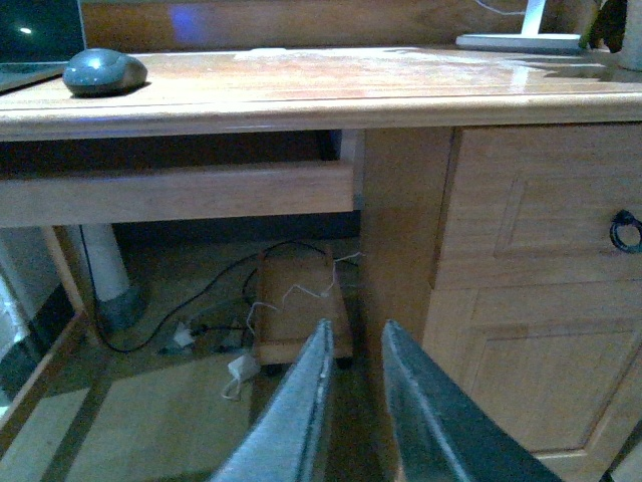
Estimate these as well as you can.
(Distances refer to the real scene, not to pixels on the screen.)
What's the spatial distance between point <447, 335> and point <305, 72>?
38.1 centimeters
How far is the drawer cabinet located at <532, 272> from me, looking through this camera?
47.5 centimeters
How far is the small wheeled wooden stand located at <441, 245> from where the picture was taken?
I can't tell, because I don't see any small wheeled wooden stand.
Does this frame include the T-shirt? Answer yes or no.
no
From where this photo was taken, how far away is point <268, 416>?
6.8 centimeters
